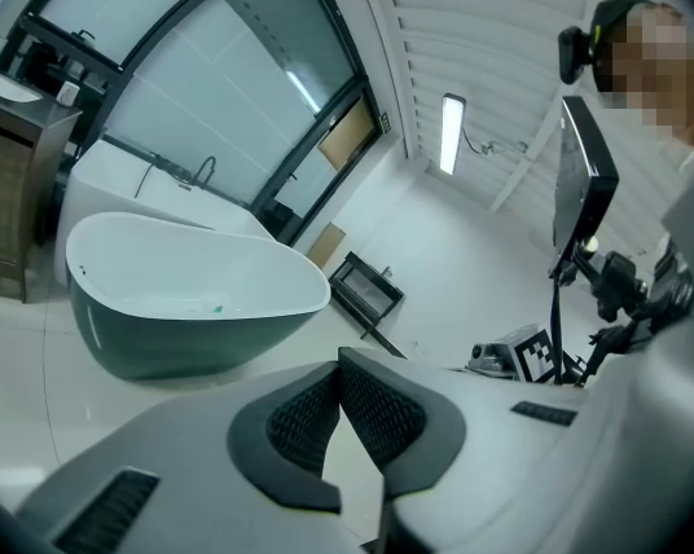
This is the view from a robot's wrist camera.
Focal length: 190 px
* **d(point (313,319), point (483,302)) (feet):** 7.7
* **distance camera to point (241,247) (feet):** 3.6
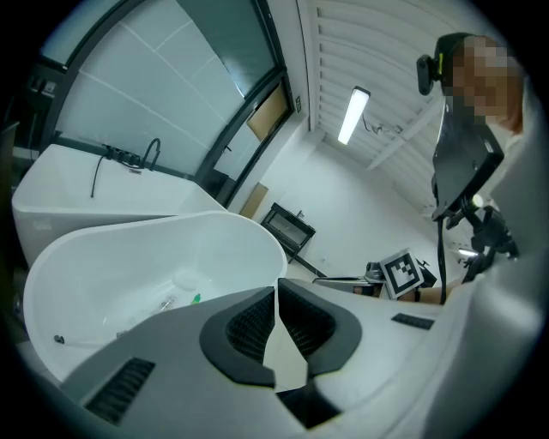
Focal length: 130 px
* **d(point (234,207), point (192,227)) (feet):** 5.3
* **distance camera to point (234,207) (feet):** 7.6
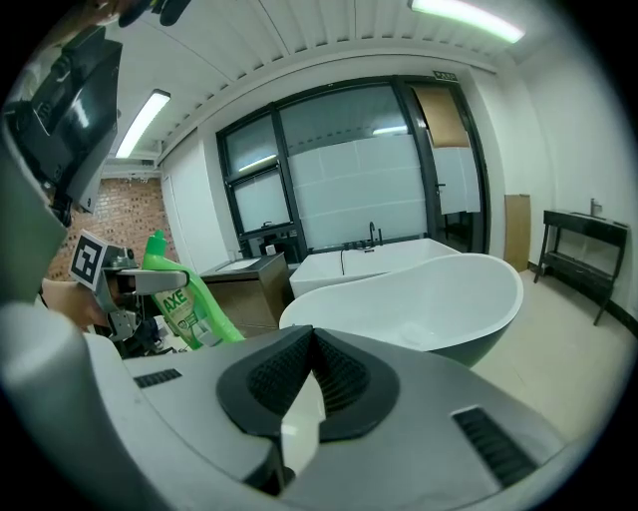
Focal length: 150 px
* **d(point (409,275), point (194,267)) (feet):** 9.3
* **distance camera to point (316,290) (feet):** 3.3
